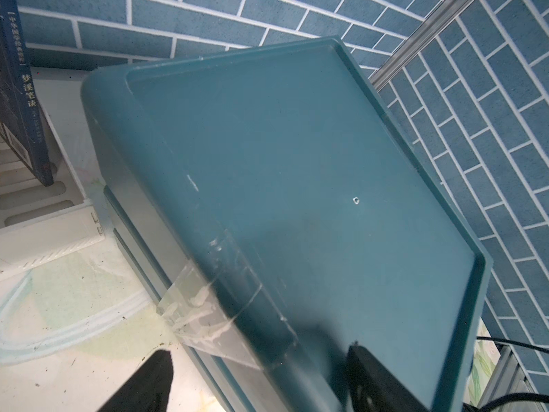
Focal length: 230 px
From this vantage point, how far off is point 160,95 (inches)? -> Roughly 4.0 inches.
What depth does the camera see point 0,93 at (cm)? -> Roughly 17.1 centimetres.
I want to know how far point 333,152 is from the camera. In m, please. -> Roughly 0.150 metres.
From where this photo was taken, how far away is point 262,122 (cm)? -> Roughly 12.7 centimetres.
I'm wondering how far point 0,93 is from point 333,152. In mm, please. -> Roughly 259 millimetres.
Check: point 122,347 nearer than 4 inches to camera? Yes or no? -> No.
